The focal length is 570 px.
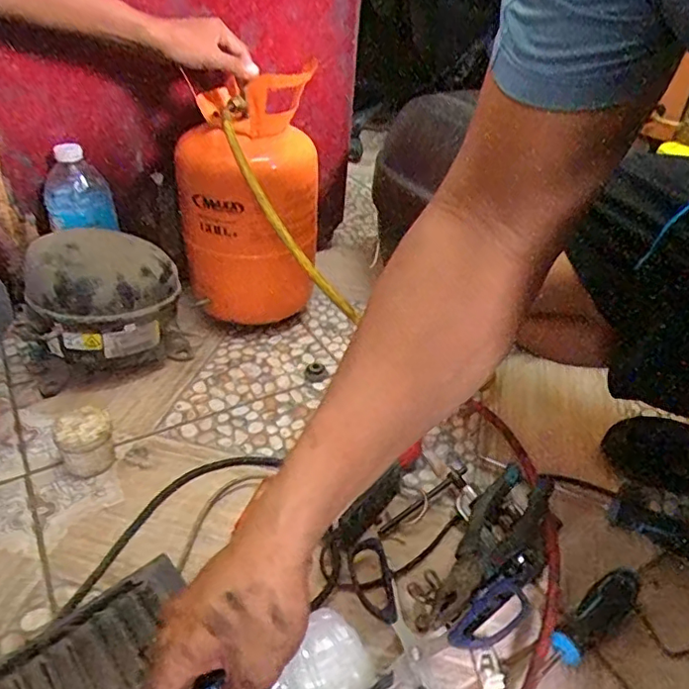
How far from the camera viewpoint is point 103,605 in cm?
46.8

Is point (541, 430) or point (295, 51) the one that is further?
point (295, 51)

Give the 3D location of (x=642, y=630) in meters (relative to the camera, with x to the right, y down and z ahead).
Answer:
(0.270, 0.258, 0.515)

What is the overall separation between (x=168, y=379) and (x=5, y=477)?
21.3 centimetres

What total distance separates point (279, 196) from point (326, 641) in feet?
1.63

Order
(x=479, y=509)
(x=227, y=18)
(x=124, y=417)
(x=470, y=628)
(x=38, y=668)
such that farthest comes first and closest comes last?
(x=227, y=18)
(x=124, y=417)
(x=479, y=509)
(x=470, y=628)
(x=38, y=668)

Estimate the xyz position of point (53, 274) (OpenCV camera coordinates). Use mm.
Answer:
(-319, -77, 625)

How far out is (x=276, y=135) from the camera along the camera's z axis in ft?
2.31

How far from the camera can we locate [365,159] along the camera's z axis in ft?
4.82

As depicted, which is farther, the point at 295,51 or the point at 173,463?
the point at 295,51

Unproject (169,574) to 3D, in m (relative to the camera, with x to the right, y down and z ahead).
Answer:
(-0.151, 0.199, 0.493)

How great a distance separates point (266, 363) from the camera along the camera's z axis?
0.79 m

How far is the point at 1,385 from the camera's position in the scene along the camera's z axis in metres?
0.71

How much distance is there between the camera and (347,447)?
0.34 meters

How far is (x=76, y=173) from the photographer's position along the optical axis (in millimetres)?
709

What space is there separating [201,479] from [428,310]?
1.220 ft

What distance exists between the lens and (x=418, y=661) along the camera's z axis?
18.44 inches

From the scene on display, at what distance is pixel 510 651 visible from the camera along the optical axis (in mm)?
492

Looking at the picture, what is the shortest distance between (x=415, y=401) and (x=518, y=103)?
17.8 centimetres

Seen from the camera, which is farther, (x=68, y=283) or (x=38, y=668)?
(x=68, y=283)

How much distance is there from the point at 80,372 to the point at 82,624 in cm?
33.9

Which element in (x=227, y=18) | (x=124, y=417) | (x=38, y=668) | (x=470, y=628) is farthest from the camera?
(x=227, y=18)

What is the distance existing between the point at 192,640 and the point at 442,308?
23.2 cm
